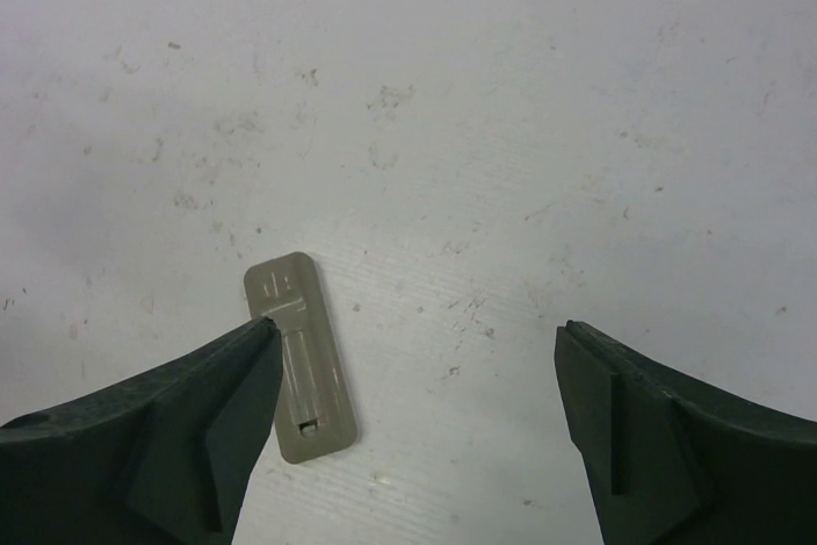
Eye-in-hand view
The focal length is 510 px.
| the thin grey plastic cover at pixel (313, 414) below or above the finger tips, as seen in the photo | below |
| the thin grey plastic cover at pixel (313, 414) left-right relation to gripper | left |
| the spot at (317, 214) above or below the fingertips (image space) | above |
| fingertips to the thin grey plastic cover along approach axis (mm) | 46 |
